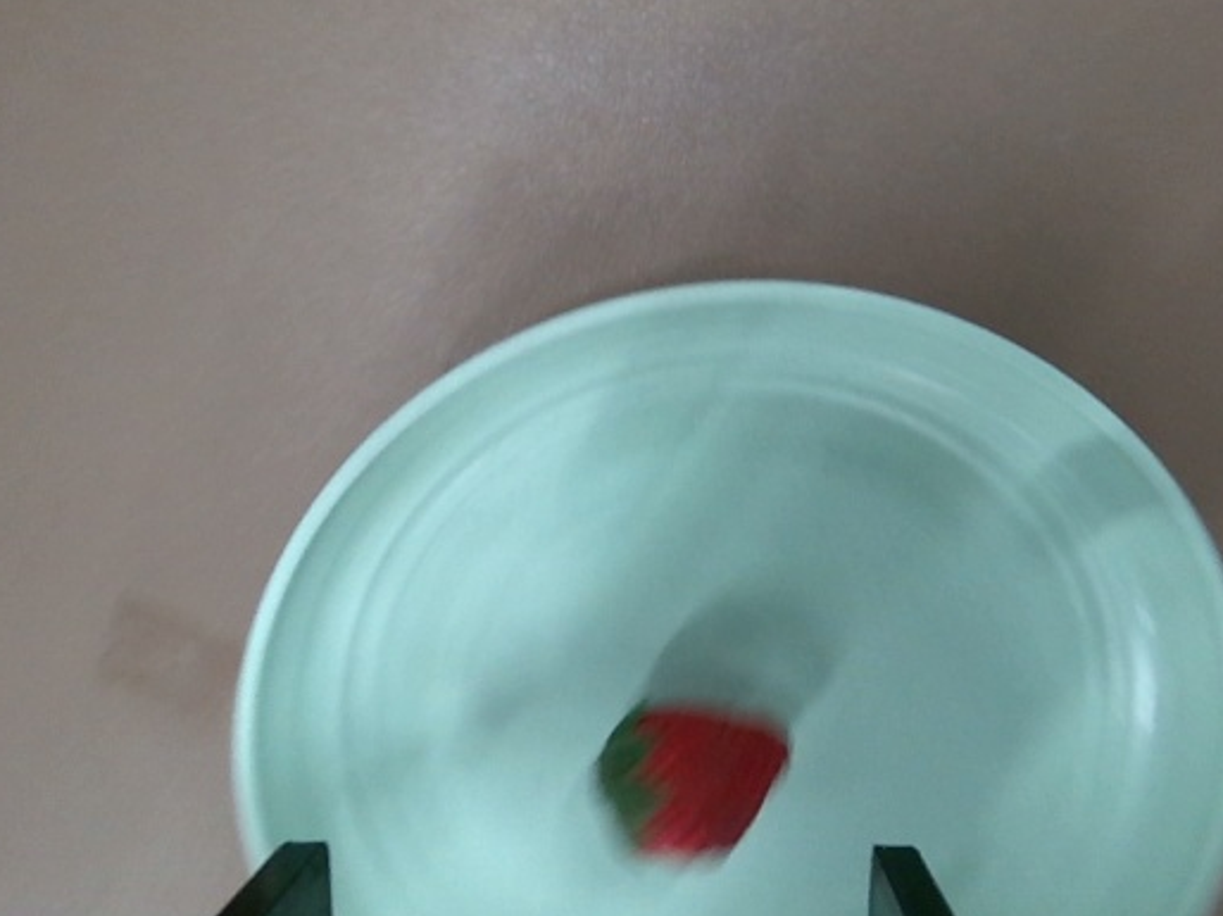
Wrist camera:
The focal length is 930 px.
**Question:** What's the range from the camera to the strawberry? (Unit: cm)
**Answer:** about 17.4 cm

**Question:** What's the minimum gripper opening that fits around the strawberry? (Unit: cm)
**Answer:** about 3.5 cm

